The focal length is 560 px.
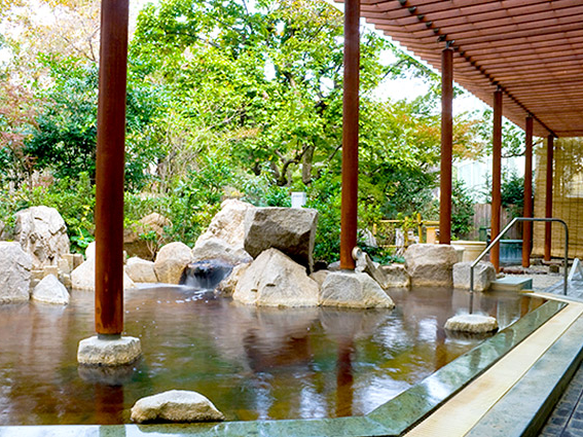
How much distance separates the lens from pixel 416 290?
8347mm

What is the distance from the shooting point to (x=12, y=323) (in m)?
5.60

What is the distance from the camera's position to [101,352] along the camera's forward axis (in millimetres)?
3887

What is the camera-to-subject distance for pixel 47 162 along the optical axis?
461 inches

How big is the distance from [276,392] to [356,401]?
487 mm

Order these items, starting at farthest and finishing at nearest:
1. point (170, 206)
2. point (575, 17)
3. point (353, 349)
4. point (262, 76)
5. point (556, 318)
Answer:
point (262, 76) → point (170, 206) → point (575, 17) → point (556, 318) → point (353, 349)

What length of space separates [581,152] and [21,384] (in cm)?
1537

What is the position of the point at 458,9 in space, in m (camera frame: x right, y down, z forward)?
(2.13, -2.67, 7.19)

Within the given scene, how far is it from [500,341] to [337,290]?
265cm

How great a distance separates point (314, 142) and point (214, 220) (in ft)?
18.8

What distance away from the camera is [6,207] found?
990 centimetres

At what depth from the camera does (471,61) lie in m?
9.02

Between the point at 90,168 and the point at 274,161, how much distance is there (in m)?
6.33

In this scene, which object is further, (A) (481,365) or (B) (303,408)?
(A) (481,365)

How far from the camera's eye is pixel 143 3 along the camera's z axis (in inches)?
685

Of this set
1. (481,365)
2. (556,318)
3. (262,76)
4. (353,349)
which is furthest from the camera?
(262,76)

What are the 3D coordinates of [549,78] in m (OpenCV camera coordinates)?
(4.47, -2.42, 9.76)

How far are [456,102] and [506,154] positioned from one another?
13.2ft

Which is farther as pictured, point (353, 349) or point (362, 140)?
point (362, 140)

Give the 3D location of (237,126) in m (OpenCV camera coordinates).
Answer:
(-1.56, -2.61, 15.93)

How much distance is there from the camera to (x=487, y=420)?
106 inches

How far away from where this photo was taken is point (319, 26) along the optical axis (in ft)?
53.8

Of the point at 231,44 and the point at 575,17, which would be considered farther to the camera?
the point at 231,44
